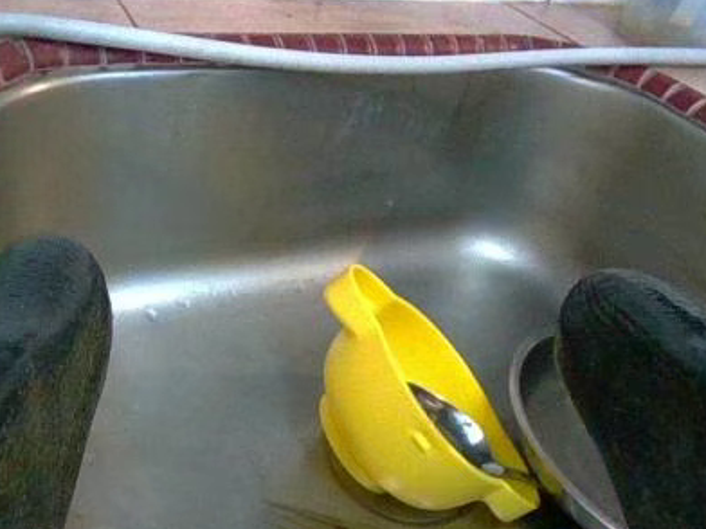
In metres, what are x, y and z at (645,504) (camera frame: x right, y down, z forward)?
(0.033, 0.027, 0.084)

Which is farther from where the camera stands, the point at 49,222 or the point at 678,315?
the point at 49,222

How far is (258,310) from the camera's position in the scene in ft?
1.48

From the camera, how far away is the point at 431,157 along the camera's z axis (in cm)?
48.9

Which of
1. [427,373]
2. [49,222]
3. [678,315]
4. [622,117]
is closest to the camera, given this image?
[678,315]

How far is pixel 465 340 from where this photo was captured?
48.7cm

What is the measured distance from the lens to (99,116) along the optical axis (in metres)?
0.35

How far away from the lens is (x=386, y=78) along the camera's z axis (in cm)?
43.1

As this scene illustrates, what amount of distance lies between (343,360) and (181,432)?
9.5 cm

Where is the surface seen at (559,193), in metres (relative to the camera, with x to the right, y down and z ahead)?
(0.142, -0.050, 0.518)

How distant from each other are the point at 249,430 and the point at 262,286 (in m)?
0.11

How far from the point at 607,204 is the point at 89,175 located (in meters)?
0.34

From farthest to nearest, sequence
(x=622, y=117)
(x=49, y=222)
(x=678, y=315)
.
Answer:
(x=622, y=117) > (x=49, y=222) > (x=678, y=315)

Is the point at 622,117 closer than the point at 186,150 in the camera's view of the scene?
No

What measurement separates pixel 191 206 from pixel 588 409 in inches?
13.65

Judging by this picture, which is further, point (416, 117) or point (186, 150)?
point (416, 117)

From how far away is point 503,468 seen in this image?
14.59 inches

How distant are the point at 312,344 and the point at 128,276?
11.7 cm

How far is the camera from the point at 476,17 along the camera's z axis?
518mm

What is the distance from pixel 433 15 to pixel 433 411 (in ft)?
0.92

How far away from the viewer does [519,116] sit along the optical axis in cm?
49.0

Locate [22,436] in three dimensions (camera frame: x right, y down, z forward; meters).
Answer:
(-0.032, 0.016, 0.066)

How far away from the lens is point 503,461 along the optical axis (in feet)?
1.24
